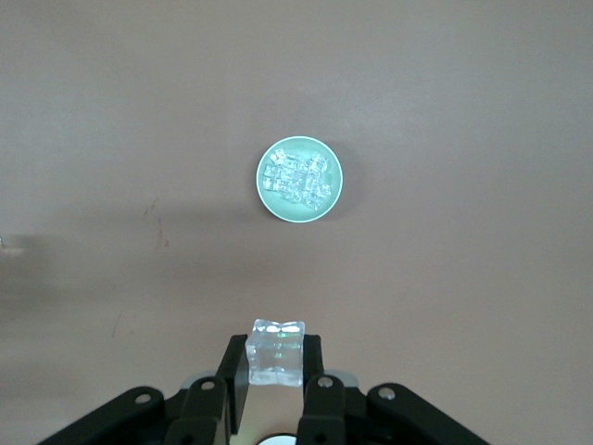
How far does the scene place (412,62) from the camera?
572 mm

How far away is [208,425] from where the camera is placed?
0.091m

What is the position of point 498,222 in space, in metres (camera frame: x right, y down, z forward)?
(0.346, -0.003, 0.619)

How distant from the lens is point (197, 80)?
0.585m

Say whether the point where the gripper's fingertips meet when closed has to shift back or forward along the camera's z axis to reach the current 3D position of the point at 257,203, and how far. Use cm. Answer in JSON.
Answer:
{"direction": "forward", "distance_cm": 45.8}

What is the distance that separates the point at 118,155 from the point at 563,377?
913 mm

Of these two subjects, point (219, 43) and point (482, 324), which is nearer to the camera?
point (219, 43)

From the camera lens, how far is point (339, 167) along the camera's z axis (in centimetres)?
55.3

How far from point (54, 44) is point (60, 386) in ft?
2.064

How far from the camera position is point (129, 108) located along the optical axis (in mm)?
596

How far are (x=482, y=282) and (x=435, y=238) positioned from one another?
0.398 ft

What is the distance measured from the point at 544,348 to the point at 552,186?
302 mm

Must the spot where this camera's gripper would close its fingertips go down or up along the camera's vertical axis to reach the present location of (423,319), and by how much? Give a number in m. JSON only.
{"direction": "down", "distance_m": 0.116}

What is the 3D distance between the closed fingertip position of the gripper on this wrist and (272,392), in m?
0.598

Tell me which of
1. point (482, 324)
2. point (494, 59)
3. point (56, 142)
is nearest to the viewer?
point (494, 59)

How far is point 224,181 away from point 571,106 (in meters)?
0.584

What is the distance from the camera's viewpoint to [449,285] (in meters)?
0.643

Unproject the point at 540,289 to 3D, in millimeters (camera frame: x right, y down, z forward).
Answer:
(437, 119, 641)

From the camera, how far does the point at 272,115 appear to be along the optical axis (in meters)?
0.593

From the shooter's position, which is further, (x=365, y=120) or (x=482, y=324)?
(x=482, y=324)

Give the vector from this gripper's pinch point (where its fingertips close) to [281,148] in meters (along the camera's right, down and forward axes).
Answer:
(-0.017, -0.180, 0.410)

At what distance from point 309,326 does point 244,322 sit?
123 millimetres

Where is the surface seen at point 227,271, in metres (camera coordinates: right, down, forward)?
(-0.128, 0.085, 0.647)

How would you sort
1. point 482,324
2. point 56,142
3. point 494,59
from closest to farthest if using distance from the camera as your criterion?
point 494,59
point 56,142
point 482,324

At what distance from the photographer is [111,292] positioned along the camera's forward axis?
0.661 meters

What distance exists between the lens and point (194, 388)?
0.114 metres

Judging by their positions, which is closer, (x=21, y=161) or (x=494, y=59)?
(x=494, y=59)
